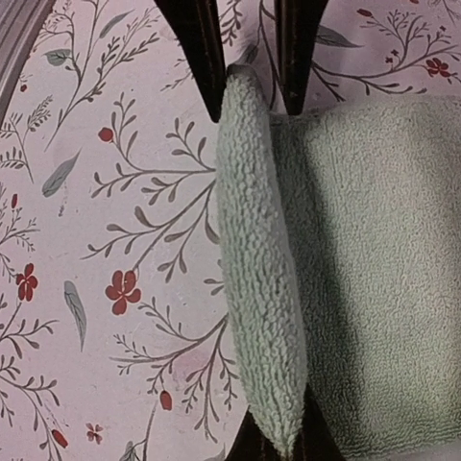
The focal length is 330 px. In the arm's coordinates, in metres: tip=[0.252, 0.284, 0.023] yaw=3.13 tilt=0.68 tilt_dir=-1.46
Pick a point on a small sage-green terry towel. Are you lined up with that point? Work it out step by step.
Small sage-green terry towel: pixel (424, 228)
Going straight down, the gripper lands at: (284, 395)
Gap right in the picture ≈ 0.052 m
Gap up in the picture ≈ 0.055 m
Picture right, in the arm's axes = (cos(yaw), sin(yaw)) = (cos(3.13), sin(3.13)) = (-1.000, 0.012)
Picture up, in the arm's axes = (-sin(yaw), cos(yaw)) = (-0.012, -1.000)
Move = gap right × picture right + gap up × picture up = 0.052 × (-1.000, 0.012) + 0.055 × (-0.012, -1.000) = (-0.053, -0.054) m
Goal = tip + move = (0.252, 0.284) + (-0.053, -0.054) = (0.199, 0.230) m
Distance to move = √((-0.053)² + (-0.054)²) = 0.076 m
Lined up (within 0.02 m)? 0.076 ≥ 0.02, so no
